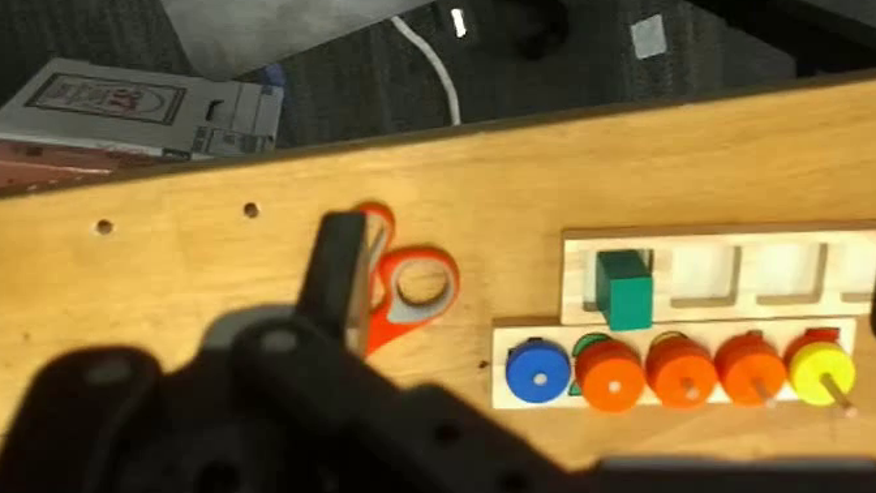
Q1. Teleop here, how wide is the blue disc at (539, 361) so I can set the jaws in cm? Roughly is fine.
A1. 4 cm.

